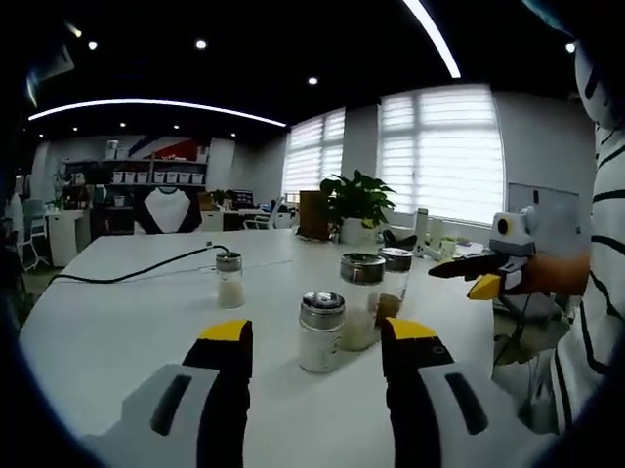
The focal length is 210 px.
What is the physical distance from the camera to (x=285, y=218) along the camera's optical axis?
10.614 feet

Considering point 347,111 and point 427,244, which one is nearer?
point 427,244

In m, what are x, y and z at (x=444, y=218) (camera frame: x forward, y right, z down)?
(2.024, 1.426, -0.146)

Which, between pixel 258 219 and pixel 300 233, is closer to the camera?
pixel 300 233

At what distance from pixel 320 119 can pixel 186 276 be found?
12.620ft

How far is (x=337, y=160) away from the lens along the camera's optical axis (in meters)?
3.242

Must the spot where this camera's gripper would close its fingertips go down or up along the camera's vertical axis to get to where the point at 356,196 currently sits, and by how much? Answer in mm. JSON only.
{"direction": "up", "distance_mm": 218}

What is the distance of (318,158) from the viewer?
11.681 ft

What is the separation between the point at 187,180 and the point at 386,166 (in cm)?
415.0

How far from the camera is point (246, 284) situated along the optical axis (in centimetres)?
41.5

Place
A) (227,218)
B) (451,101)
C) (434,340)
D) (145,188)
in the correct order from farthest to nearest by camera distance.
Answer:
(227,218) > (451,101) > (145,188) > (434,340)

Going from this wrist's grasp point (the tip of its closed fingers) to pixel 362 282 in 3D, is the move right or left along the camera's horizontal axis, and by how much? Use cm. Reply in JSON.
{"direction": "right", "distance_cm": 5.0}

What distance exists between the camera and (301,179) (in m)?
3.929

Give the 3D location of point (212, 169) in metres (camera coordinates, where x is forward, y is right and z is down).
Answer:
(4.386, -2.615, -1.533)

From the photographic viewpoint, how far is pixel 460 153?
1.821 meters

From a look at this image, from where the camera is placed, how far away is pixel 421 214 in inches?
41.39

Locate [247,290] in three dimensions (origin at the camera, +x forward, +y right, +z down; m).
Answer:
(0.388, -0.146, 0.118)

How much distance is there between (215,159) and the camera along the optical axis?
4432 mm

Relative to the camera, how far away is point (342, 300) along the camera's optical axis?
0.196m

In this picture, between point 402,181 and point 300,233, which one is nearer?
point 300,233

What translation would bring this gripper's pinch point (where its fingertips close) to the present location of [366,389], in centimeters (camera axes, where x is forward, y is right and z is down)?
(3.9, 5.2, 11.4)

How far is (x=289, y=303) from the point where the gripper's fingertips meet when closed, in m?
0.249

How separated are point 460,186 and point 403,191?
0.747 metres

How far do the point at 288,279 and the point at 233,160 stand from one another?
17.232 feet

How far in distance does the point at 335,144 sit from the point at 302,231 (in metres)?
2.632

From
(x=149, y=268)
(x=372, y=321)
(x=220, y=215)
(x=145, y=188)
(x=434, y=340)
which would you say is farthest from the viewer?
(x=220, y=215)

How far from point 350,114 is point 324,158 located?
0.909m
